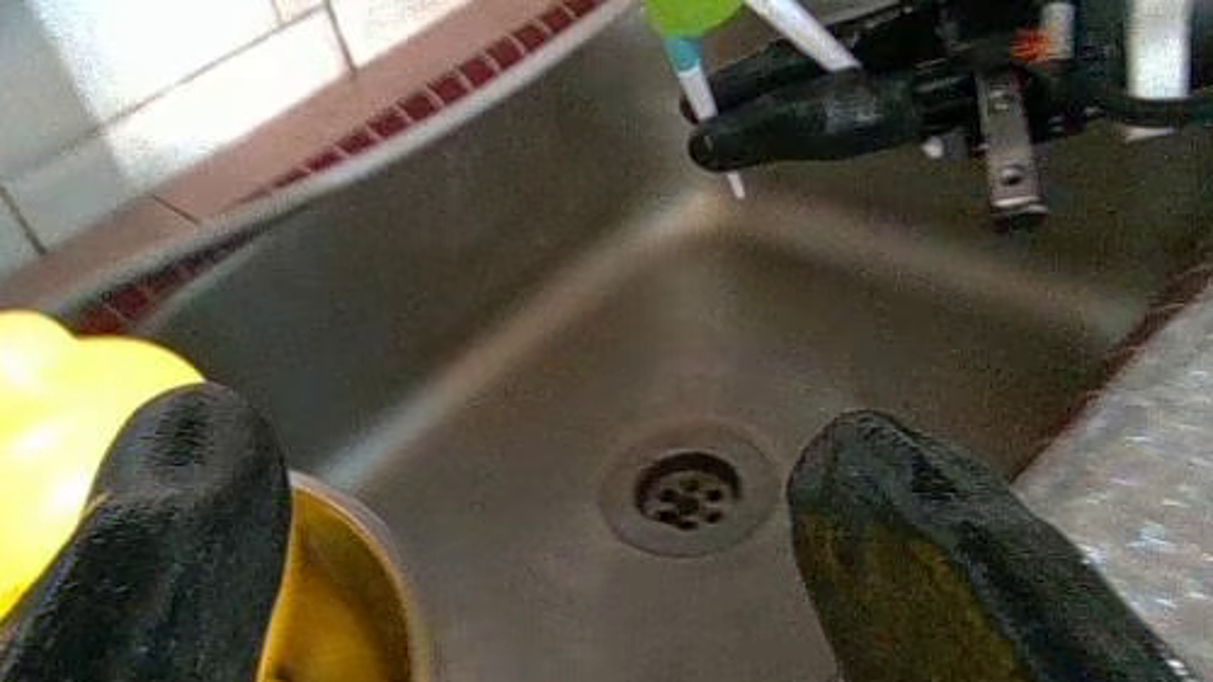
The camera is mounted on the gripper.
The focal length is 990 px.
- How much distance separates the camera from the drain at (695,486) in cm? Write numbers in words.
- Forty-eight centimetres
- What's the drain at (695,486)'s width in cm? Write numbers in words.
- Eight centimetres
